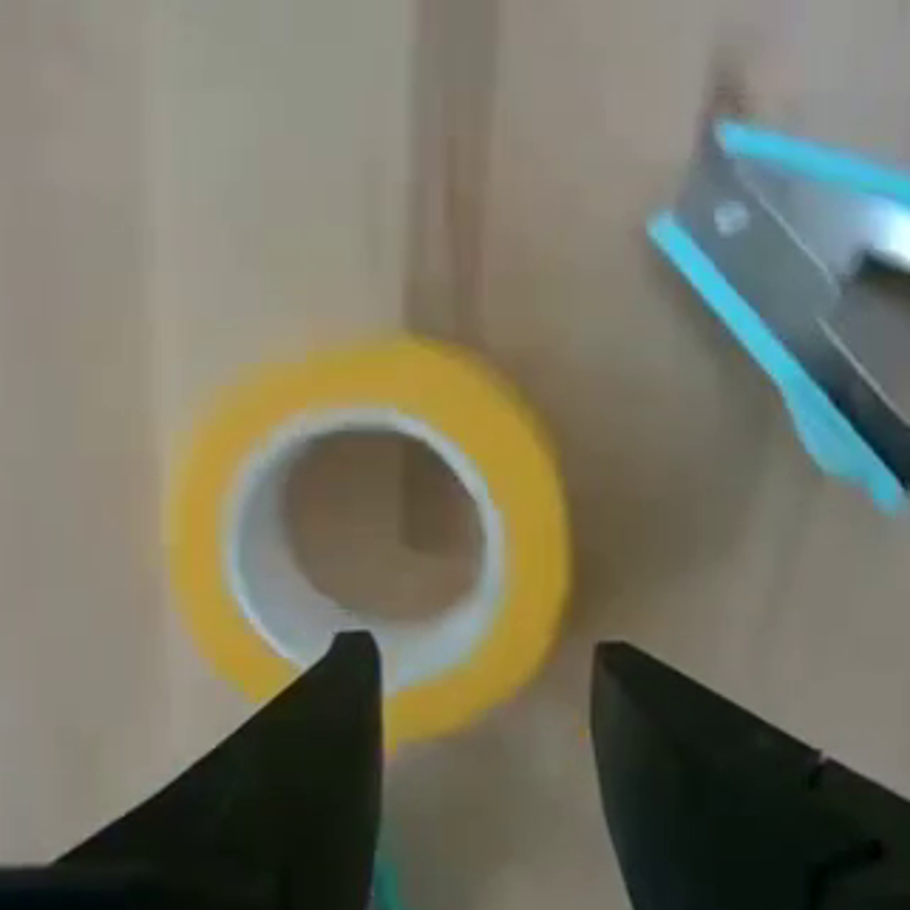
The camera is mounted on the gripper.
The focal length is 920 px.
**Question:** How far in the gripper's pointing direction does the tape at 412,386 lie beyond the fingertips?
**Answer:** 1.5in

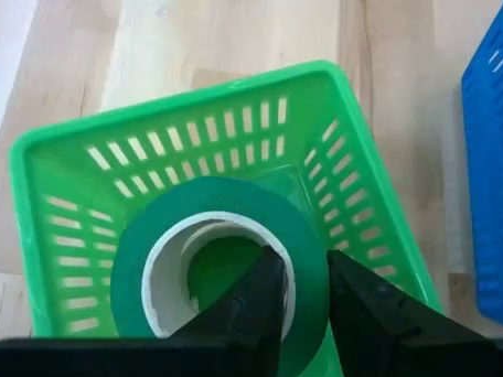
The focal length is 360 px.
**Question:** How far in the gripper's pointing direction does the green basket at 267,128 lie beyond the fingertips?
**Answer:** 1.7in

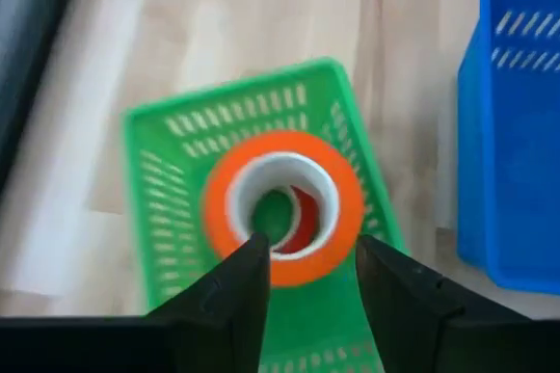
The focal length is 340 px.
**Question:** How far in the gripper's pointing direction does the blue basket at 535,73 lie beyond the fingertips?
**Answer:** 5.2in

